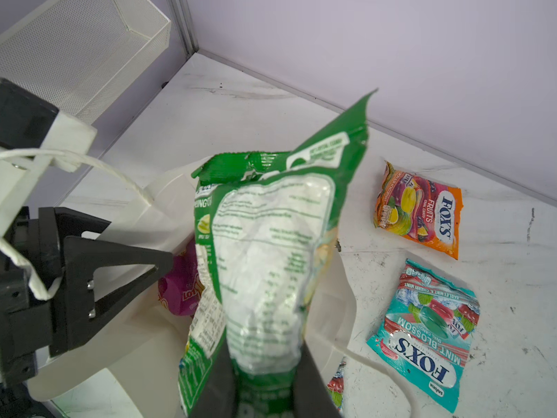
Say the depth of pixel column 532, row 216. Report lengths in inches.
Around 19.2 in.
Which of the two, pixel column 519, row 32 or pixel column 255, row 123, is further from the camera?
Probably pixel column 255, row 123.
What is the Euclidean distance between pixel column 255, row 123 and pixel column 397, row 156 in inches?
Best guess: 12.6 in.
Between pixel column 397, row 156 and pixel column 223, row 53, which is further from where the shot was taken?
Pixel column 223, row 53 is the farther one.
Find the distance between pixel column 223, row 53 and pixel column 160, row 136. Report lengths in inches.
It comes to 11.4 in.
distance from pixel column 442, row 18 to pixel column 532, row 216 in inches?
15.3 in or so.
depth from camera for pixel column 160, row 136
Report lengths in inches.
Roughly 20.4 in from the viewpoint.
Report the depth value at pixel column 442, row 18. Report lengths in inches.
Pixel column 442, row 18 sits about 14.3 in away.
